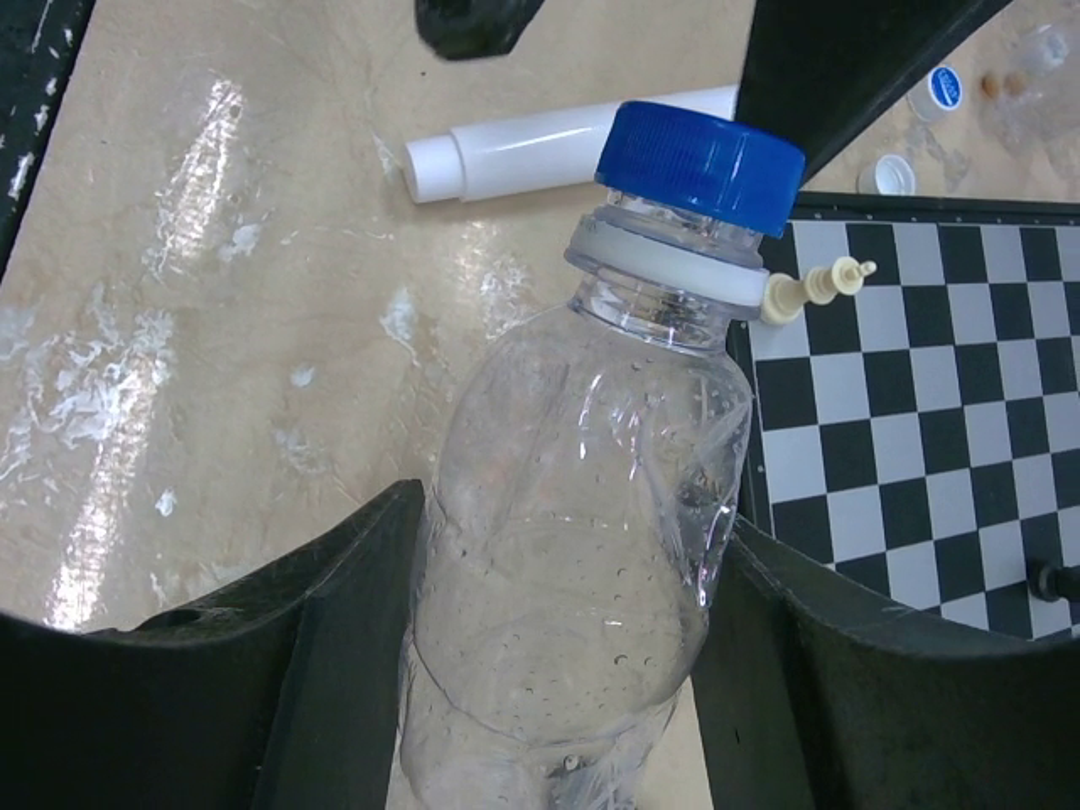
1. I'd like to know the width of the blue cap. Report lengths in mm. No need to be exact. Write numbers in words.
Twelve millimetres
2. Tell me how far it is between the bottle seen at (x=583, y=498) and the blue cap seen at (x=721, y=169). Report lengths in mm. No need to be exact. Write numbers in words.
Forty-nine millimetres
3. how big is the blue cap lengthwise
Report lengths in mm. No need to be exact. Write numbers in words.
Twenty-eight millimetres
